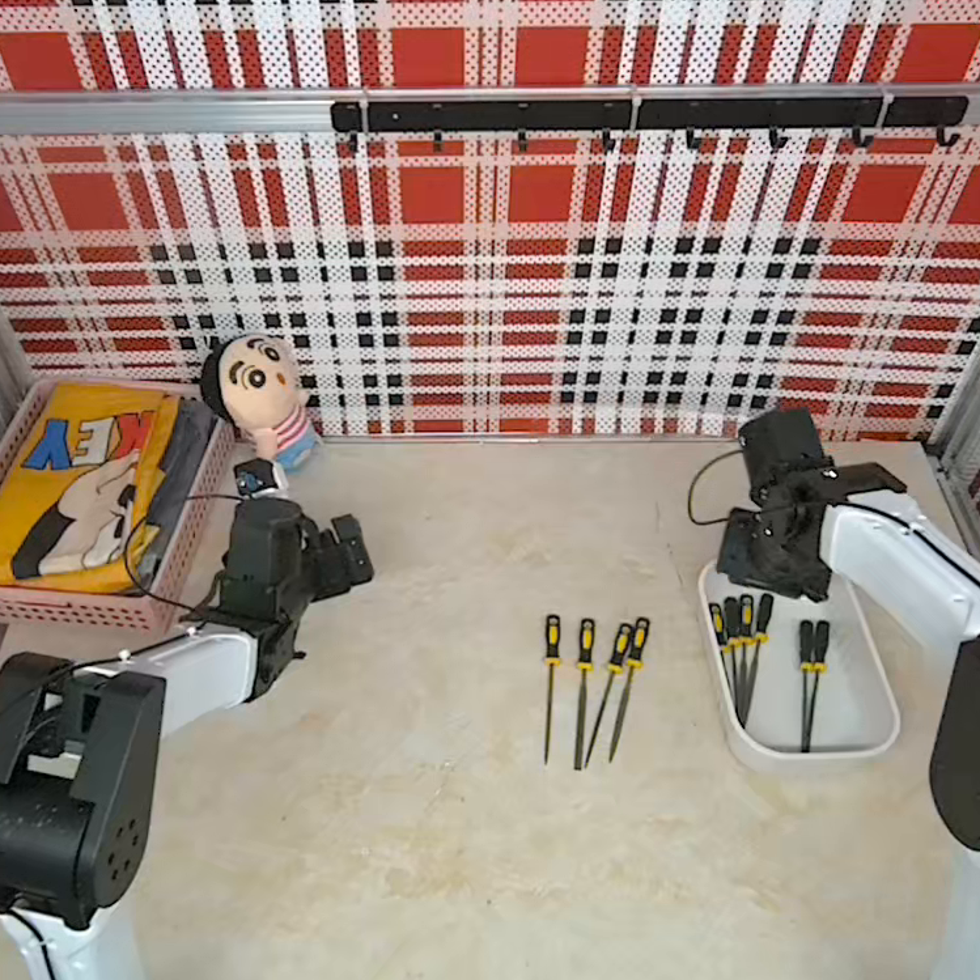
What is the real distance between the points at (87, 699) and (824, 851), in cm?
68.7
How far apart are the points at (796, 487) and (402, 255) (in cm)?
55.6
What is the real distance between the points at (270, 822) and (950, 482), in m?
0.947
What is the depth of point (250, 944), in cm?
85.0
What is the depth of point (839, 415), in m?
1.258
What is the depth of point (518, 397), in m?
1.257
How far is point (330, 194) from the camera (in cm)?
101.5
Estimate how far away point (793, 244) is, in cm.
106.9
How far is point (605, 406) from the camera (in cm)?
126.7
